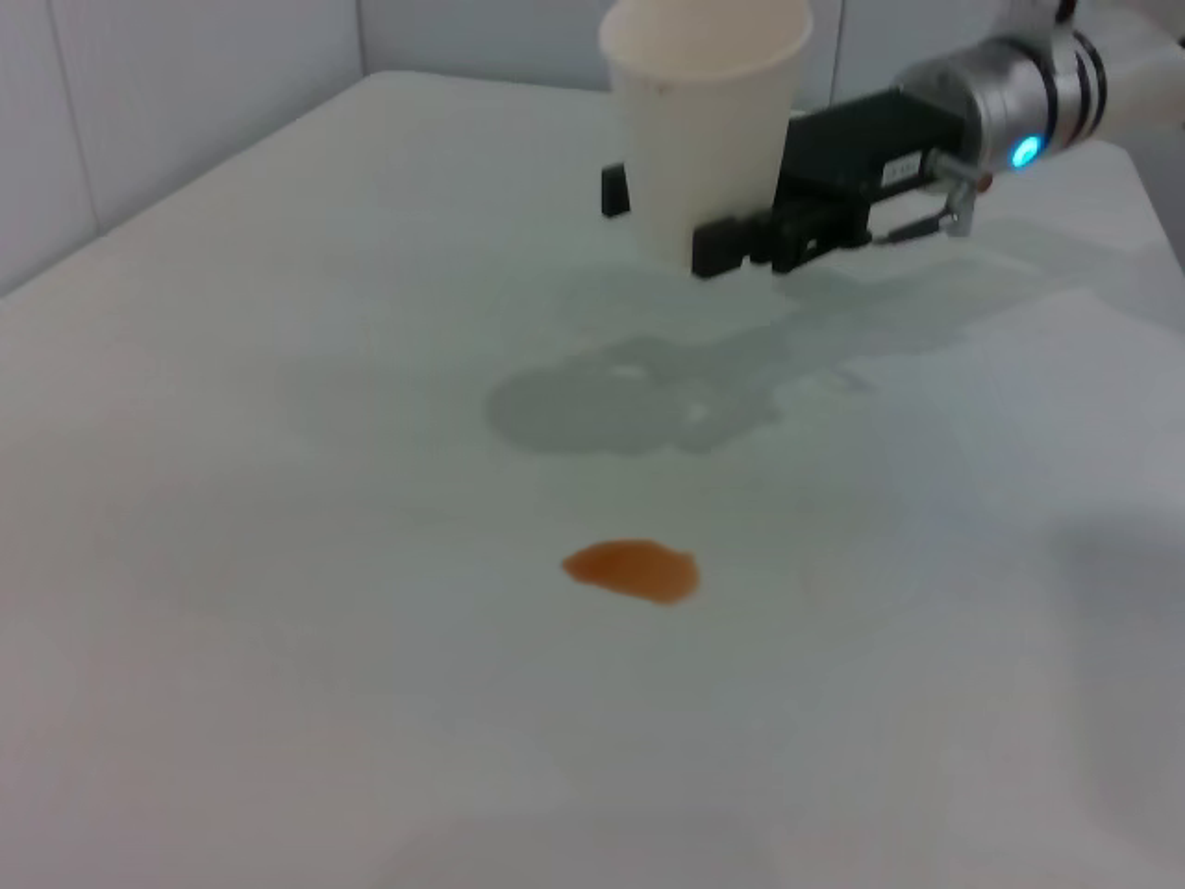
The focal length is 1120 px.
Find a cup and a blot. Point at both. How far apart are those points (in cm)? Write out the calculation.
Cup: pixel (704, 121), depth: about 36.7 cm
Blot: pixel (630, 569), depth: about 40.0 cm
Gap in the image plane: about 15.1 cm
Depth gap = 40.0 - 36.7 = 3.3 cm
Distance = sqrt(gap in the image plane^2 + depth gap^2) = sqrt(15.1^2 + 3.3^2) = 15.5 cm
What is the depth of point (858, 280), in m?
0.623
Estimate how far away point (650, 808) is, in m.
0.312
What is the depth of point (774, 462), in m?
0.464
